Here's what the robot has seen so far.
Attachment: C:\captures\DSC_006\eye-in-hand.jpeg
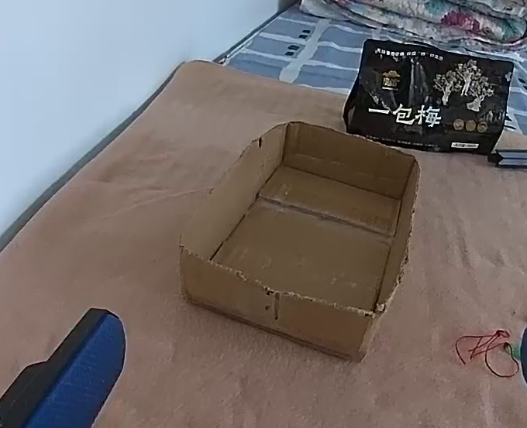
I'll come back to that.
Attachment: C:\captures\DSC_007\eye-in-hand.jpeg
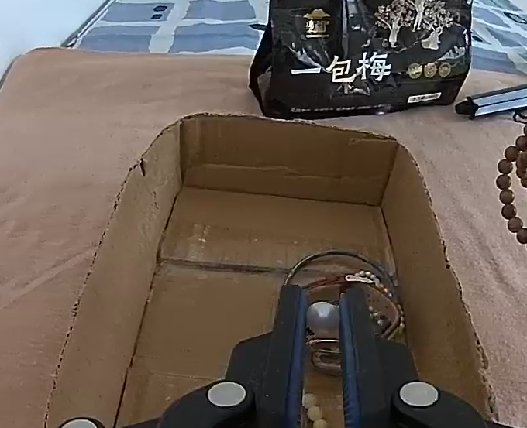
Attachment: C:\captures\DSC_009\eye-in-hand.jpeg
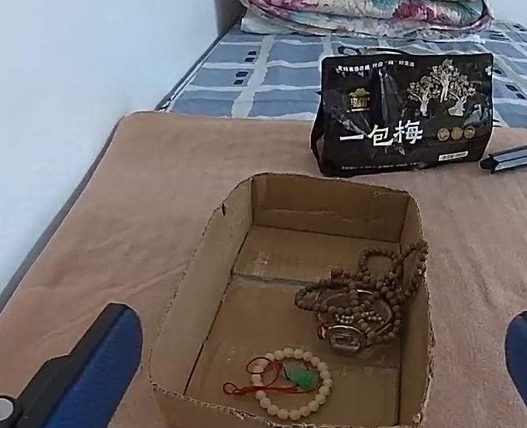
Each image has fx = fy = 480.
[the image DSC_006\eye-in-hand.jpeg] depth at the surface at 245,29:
43 in
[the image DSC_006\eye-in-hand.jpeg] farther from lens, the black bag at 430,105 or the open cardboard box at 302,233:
The black bag
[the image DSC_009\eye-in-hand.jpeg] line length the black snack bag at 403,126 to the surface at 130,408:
18 in
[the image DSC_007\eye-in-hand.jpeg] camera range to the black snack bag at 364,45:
18 in
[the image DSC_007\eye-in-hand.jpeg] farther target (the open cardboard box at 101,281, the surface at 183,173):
The surface at 183,173
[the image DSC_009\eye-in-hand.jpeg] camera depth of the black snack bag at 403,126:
22 in
